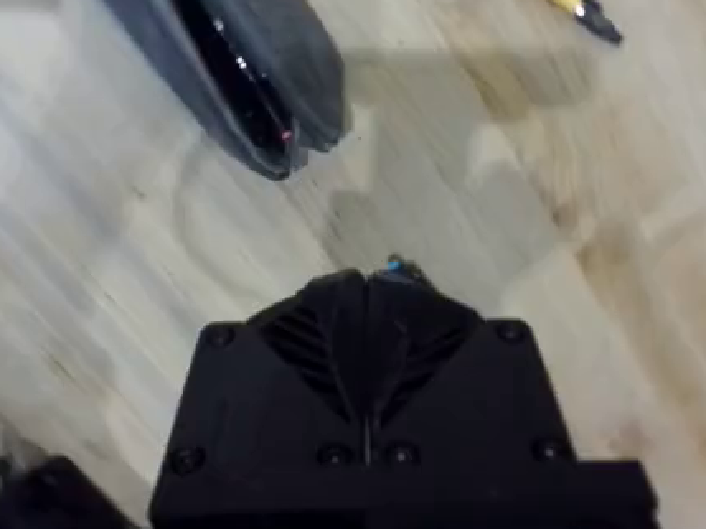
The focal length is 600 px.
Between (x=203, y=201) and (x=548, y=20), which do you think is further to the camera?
(x=203, y=201)

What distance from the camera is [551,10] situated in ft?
1.150

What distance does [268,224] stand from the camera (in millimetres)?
391

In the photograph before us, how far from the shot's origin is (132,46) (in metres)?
0.354

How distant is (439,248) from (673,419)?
0.225m

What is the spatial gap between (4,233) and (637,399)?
1.477ft

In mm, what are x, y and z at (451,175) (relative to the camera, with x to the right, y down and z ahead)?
(62, -57, 382)

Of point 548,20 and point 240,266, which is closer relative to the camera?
point 548,20

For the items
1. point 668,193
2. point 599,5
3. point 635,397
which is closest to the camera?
point 599,5

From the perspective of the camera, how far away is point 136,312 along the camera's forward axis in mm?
410

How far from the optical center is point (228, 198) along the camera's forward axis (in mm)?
385

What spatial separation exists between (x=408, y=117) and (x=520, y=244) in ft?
0.370

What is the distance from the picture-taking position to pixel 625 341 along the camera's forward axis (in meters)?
0.424

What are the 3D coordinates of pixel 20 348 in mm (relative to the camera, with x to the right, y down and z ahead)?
(-227, 57, 417)

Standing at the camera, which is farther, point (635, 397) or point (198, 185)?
point (635, 397)

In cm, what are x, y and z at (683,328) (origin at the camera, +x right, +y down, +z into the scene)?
(23.2, 4.5, 42.1)

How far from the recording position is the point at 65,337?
1.360 ft

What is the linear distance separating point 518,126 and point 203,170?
0.653 feet

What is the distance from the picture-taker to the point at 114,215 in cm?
38.7

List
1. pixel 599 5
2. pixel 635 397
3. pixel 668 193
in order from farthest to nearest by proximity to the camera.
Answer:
pixel 635 397 → pixel 668 193 → pixel 599 5

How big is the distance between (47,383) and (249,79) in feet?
0.872

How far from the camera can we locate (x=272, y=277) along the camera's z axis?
1.323ft

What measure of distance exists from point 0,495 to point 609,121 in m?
0.493
